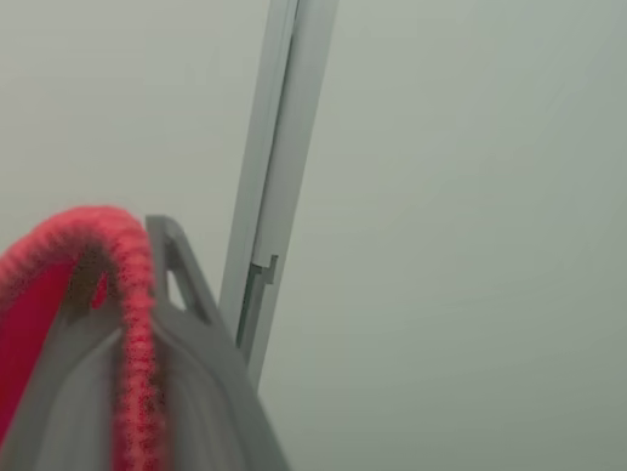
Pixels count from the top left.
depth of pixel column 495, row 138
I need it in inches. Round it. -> 30 inches
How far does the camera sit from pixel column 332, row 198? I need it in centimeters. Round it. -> 69 centimeters
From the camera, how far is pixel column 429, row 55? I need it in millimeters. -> 697 millimeters
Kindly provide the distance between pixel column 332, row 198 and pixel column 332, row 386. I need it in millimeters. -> 233 millimeters
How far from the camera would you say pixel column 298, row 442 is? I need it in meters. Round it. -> 0.76 meters
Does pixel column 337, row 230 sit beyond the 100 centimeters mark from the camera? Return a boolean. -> false
